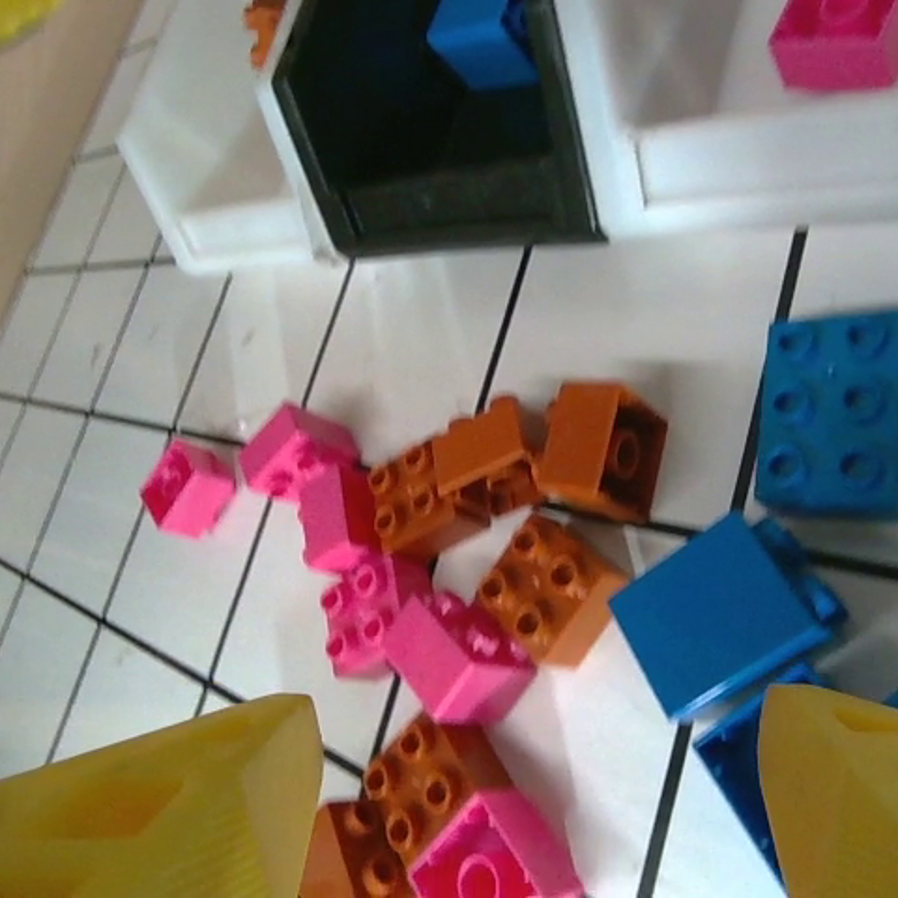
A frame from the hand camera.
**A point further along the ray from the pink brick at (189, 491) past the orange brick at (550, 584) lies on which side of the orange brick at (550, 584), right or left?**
right

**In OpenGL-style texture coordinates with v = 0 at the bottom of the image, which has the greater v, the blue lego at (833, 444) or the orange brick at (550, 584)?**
the blue lego

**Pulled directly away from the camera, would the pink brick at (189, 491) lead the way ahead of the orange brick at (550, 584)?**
yes

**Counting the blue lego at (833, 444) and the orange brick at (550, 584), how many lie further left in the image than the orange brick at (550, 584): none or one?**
none

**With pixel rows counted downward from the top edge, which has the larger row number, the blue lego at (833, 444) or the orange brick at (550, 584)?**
the orange brick

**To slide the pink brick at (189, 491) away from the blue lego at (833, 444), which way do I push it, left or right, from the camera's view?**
left

